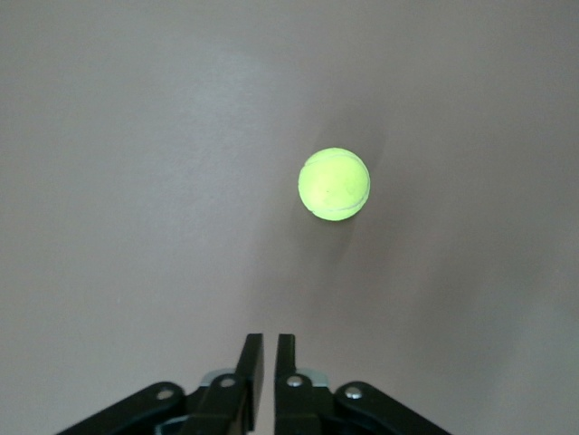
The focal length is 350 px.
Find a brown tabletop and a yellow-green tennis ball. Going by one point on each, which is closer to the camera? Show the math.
Brown tabletop: pixel (118, 181), depth ≈ 33.8 cm
Yellow-green tennis ball: pixel (334, 184), depth ≈ 30.0 cm
Compare the depths: 30.0 < 33.8
Closer: yellow-green tennis ball
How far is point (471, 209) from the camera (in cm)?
36.5
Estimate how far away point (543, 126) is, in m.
0.36
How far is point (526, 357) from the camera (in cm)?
39.1
